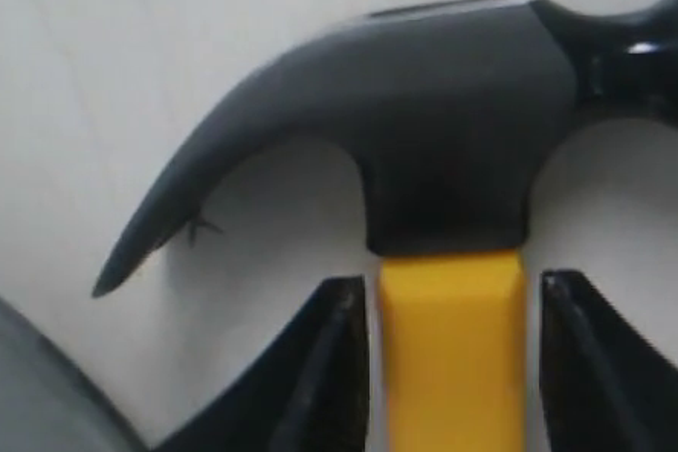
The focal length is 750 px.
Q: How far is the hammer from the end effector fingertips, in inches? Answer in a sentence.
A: The gap between the jaw tips and the hammer is about 1.5 in.
